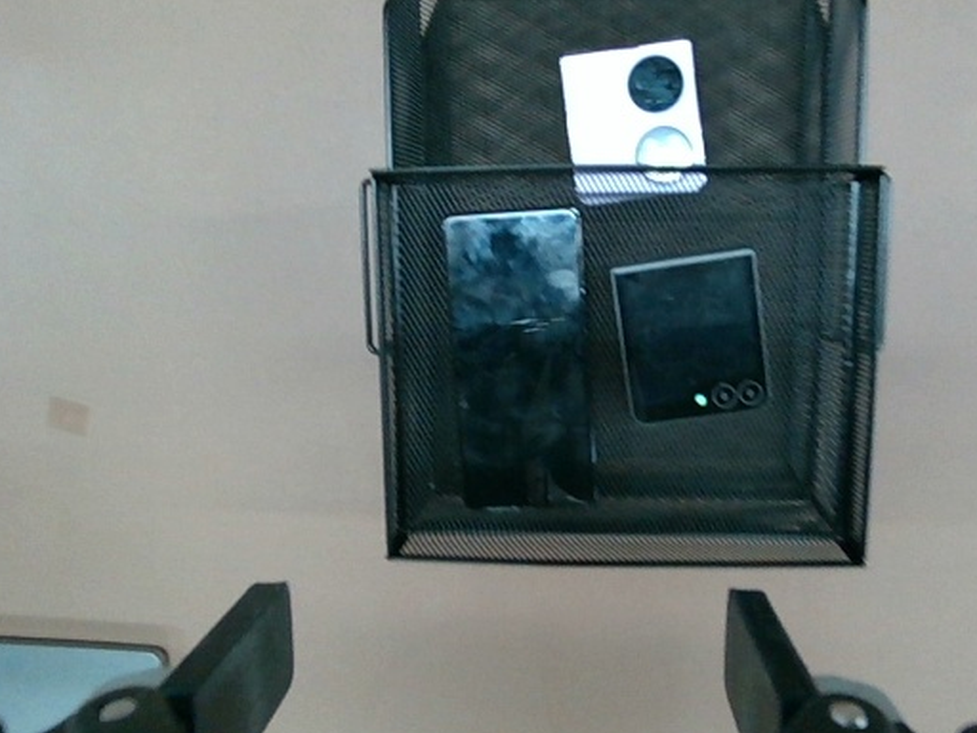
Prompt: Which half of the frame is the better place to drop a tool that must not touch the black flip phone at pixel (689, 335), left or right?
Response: Left

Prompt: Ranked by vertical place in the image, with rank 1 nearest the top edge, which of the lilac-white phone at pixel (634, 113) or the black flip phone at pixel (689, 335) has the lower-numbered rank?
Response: The lilac-white phone

